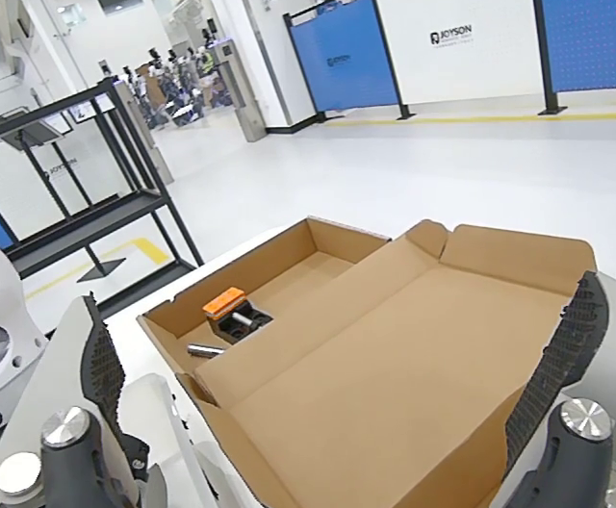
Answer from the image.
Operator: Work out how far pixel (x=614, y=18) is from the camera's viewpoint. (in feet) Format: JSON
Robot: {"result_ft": 8.2}
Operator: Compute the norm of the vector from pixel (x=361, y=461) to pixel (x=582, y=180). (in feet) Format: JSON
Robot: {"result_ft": 7.1}
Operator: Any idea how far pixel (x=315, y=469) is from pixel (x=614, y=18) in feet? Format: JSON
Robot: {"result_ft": 10.3}
